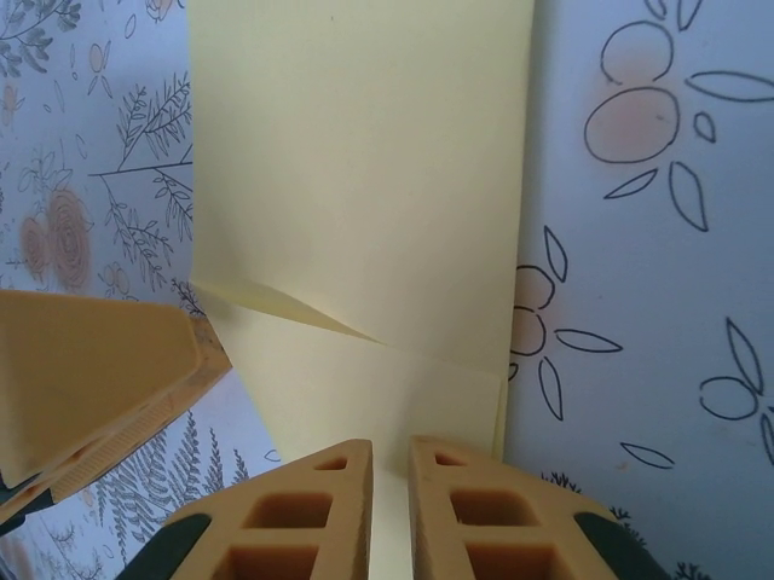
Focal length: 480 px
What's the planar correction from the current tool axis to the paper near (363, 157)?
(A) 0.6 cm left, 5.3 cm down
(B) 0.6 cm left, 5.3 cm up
B
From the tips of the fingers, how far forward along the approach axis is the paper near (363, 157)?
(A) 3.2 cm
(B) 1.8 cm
A
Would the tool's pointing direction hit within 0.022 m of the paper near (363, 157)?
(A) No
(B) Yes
A
